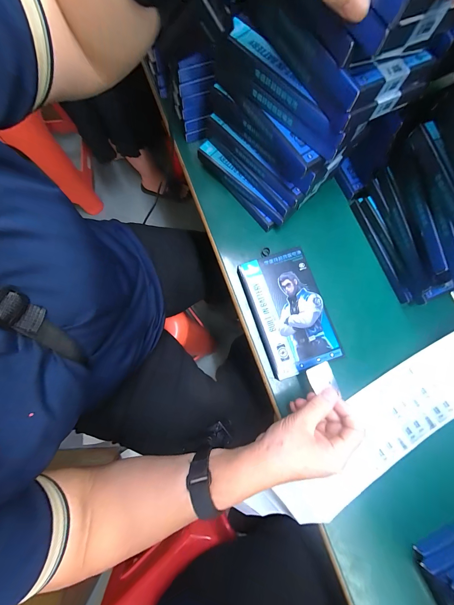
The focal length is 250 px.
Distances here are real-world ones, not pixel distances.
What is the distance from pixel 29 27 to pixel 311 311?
0.38 meters

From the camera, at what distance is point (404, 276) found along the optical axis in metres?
0.33

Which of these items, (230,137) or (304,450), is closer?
(304,450)

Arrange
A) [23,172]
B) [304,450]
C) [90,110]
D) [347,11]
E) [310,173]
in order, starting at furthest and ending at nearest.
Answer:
[90,110]
[310,173]
[304,450]
[23,172]
[347,11]

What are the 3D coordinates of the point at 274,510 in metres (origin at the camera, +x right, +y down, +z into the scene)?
(0.071, 0.309, 0.371)

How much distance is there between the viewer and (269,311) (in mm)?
341

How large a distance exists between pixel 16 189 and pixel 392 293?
445 millimetres

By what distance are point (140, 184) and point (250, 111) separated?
102.6 centimetres

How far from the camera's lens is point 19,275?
0.20 meters

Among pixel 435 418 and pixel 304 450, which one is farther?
pixel 435 418

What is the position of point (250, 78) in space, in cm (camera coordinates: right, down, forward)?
(2.4, -23.0, 25.7)

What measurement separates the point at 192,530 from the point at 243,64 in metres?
0.77

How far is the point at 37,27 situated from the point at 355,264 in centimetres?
43.0

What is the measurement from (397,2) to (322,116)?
0.08 meters

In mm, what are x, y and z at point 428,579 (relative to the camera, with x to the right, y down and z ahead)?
(232, 317, 288)

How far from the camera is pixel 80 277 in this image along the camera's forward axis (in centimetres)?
24.1

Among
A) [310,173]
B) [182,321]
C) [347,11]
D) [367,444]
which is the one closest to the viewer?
[347,11]

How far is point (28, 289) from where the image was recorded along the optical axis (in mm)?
211

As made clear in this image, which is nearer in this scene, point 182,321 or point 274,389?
point 274,389

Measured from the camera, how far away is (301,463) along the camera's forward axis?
0.810 feet

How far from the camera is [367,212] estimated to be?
36.5 cm

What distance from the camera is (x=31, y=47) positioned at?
199 millimetres

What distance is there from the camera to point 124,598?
0.52m
